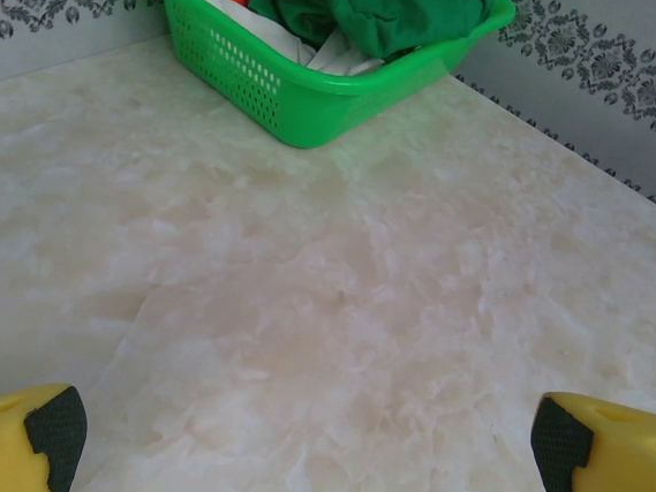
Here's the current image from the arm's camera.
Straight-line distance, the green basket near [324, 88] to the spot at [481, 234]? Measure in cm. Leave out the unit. 19.5
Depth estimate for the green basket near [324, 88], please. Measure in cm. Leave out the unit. 32.7
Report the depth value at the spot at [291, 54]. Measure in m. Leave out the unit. 0.444
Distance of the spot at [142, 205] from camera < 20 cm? no
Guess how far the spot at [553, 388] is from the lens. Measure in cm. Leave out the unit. 33.1
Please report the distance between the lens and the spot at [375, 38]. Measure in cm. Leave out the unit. 38.7
